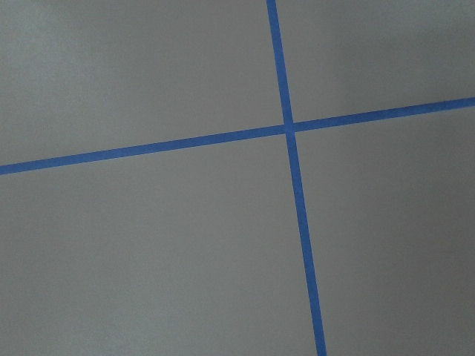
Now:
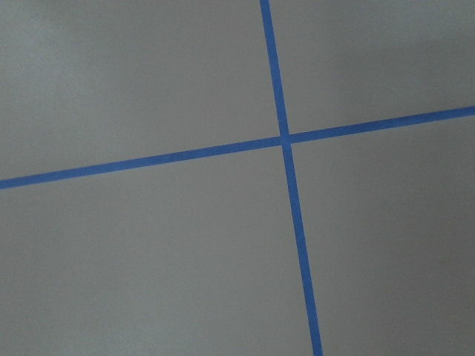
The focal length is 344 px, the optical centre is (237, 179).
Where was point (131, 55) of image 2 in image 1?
[134, 42]
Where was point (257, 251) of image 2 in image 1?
[259, 241]
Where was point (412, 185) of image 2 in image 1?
[416, 174]
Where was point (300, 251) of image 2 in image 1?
[304, 240]
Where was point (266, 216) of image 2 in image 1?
[269, 205]
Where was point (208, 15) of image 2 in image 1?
[213, 2]
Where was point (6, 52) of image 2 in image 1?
[7, 37]
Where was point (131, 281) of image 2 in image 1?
[131, 270]
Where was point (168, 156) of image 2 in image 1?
[171, 143]
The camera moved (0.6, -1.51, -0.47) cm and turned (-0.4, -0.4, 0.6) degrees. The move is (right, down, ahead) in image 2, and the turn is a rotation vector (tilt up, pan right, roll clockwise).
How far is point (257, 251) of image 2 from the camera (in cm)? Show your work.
Match in image 1: (259, 241)
Lens distortion: small
With the camera's turn undone = (259, 241) rotated by (0.4, 0.4, -0.6) degrees = (262, 238)
Shift in y = 238 - 251 = -13 px
Pixels from centre = 238 - 179 = 59 px
Depth = (focal length * move down - pixels from centre * move ahead) / shift = (344 * (-1.51) - 59 * (-0.47)) / (-13) = (-519.44 - (-27.73)) / (-13) = -491.71 / (-13) = 37.8 cm
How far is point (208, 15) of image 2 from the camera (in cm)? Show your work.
Match in image 1: (213, 2)
Lens distortion: small
With the camera's turn undone = (213, 2) rotated by (0.4, 0.4, -0.6) degrees = (213, -1)
Shift in y = -1 - 15 = -16 px
Pixels from centre = -1 - 179 = -180 px
Depth = (focal length * move down - pixels from centre * move ahead) / shift = (344 * (-1.51) - (-180) * (-0.47)) / (-16) = (-519.44 - 84.6) / (-16) = -604.04 / (-16) = 37.8 cm
